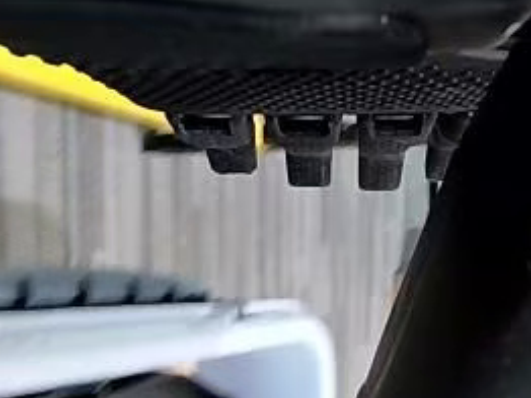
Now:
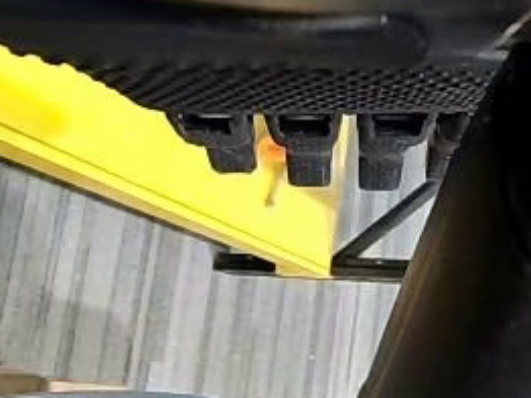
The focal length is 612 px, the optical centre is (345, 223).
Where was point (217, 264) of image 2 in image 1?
[146, 147]
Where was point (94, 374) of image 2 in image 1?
[33, 266]
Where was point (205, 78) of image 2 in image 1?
on the gripper
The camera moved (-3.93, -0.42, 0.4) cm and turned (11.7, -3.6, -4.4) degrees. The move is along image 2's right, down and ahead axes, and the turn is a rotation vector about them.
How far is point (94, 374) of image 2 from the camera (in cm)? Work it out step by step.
Same point in image 1: (33, 266)
Lens distortion: small
Corrected for the turn = (33, 266) rotated by (-11.7, 3.6, 4.4) degrees = (64, 369)
Disparity in x = 64 − 94 = -30 px
Pixels from centre = 64 − 345 = -281 px
Depth = (focal length × move right − pixels from centre × move ahead) / disparity = (612 × (-3.93) − (-281) × 0.4) / (-30) = (-2405.16 − (-112.4)) / (-30) = -2292.76 / (-30) = 76.4 cm
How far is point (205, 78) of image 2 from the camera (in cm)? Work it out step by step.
Same point in image 1: it moves with the camera, so can't triangulate
Depth ≈ 9.3 cm
